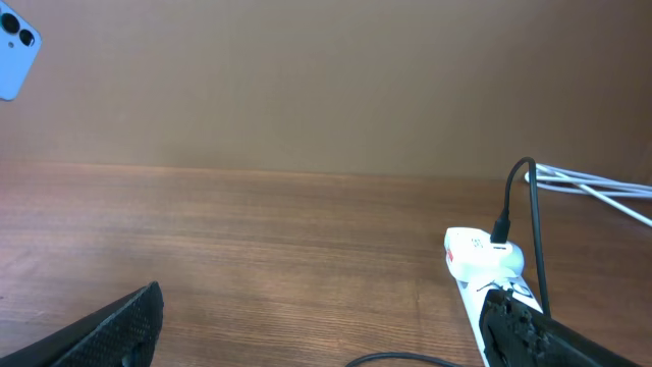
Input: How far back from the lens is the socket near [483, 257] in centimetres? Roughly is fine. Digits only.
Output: 32
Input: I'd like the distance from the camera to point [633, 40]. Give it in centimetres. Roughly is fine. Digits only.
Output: 51
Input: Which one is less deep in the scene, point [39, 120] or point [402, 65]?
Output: point [402, 65]
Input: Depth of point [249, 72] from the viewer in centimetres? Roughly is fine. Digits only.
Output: 58
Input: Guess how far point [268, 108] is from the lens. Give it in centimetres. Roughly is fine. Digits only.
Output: 61
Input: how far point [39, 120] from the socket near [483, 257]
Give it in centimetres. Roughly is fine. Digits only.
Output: 83
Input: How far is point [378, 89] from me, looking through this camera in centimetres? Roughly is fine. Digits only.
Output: 57
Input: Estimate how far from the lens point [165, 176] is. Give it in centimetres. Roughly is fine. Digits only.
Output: 63
